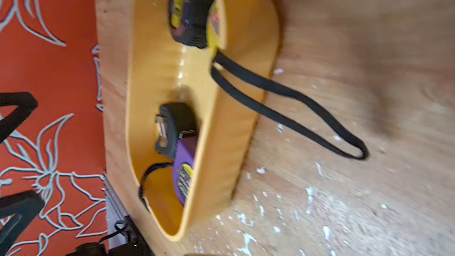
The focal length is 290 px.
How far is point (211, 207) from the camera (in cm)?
27.5
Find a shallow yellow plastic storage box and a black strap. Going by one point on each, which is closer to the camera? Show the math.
Shallow yellow plastic storage box: at (168, 75), depth ≈ 35.3 cm
Black strap: at (253, 78), depth ≈ 17.8 cm
Compare the depths: 17.8 < 35.3
Closer: black strap
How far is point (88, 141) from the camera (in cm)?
78.7
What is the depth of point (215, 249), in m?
0.348
